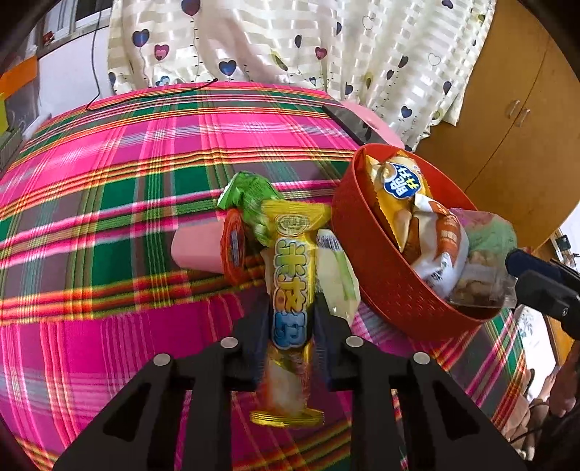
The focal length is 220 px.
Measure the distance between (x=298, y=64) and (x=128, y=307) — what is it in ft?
2.255

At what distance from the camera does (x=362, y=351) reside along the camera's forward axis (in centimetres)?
7.1

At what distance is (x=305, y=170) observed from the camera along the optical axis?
24.2 cm

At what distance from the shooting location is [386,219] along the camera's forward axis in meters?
0.170

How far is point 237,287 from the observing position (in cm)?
14.4

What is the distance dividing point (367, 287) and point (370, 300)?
1.2 cm

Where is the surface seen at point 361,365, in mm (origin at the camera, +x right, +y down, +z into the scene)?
(25, 42, 65)

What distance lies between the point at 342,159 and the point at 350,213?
0.156 meters

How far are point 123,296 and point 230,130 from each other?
236mm

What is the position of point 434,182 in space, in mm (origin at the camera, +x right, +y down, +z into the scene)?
(199, -83, 247)

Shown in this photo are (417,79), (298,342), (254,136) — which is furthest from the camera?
(417,79)

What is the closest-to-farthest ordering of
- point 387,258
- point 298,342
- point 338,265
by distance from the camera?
1. point 298,342
2. point 387,258
3. point 338,265

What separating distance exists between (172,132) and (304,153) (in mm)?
174

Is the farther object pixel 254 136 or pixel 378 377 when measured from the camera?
pixel 254 136

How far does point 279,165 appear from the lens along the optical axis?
235mm

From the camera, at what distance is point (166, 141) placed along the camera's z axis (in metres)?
0.219

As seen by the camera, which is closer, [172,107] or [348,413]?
[348,413]

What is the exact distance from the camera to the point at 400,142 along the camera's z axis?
1.873ft

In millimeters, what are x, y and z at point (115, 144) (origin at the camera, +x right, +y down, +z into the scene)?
(-219, -125, 198)

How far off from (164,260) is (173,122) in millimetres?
225

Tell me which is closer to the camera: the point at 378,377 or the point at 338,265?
the point at 378,377

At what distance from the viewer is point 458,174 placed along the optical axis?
0.717m

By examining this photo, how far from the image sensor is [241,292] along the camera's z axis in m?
0.143
